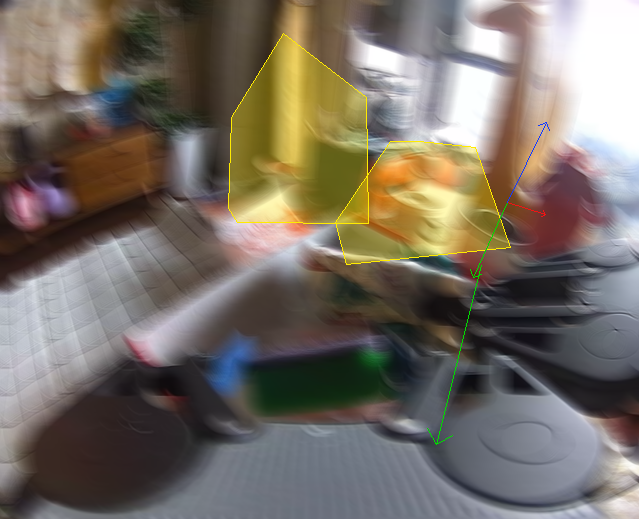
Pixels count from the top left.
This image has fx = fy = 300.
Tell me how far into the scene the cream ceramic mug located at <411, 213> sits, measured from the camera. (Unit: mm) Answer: ~426 mm
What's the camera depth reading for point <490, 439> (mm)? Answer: ~46 mm
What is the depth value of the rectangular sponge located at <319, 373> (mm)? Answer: ~121 mm
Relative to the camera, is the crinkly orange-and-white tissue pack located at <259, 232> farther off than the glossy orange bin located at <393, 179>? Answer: No
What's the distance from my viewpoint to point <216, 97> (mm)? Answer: ~1385 mm
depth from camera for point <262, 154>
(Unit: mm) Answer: ~1603 mm
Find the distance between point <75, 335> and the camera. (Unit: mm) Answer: ~270 mm
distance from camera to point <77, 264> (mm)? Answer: ~365 mm
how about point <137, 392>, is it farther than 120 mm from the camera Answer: No
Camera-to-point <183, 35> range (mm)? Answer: ~1096 mm
